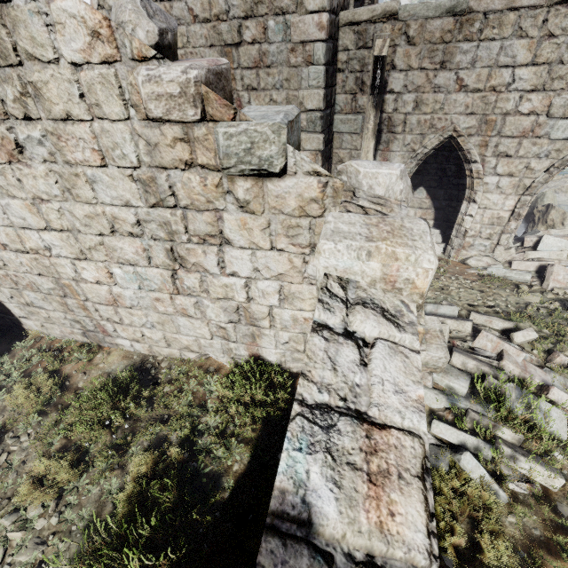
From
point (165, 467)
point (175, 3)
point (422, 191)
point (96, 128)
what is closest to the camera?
point (96, 128)

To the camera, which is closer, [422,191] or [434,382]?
[434,382]

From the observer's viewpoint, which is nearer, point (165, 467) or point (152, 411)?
point (165, 467)

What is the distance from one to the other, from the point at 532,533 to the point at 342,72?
8.63 meters

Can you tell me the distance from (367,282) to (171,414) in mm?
4201

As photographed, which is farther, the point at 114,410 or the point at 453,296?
the point at 453,296

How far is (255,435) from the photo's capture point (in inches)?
165

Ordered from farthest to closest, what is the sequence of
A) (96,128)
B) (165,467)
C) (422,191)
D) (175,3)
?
1. (422,191)
2. (175,3)
3. (165,467)
4. (96,128)

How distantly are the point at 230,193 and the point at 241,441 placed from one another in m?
3.46

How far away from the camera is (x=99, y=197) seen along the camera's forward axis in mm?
3635

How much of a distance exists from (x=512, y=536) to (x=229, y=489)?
10.5 feet

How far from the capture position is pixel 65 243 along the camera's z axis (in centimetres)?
430

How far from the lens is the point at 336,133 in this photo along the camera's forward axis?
7559mm

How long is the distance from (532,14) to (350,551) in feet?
27.3

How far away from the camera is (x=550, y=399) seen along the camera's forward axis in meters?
3.94

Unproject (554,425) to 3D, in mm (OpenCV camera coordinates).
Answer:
(3462, 1814, 3639)

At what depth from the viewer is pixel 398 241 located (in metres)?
1.91

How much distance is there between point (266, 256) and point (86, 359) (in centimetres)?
474

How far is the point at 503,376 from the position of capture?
4062mm

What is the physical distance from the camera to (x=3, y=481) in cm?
408

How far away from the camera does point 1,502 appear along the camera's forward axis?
380cm

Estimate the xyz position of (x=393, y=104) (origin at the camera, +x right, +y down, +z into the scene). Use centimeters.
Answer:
(259, -424, 671)

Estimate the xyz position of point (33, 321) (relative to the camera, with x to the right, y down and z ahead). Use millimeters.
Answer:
(-5490, 826, 6219)
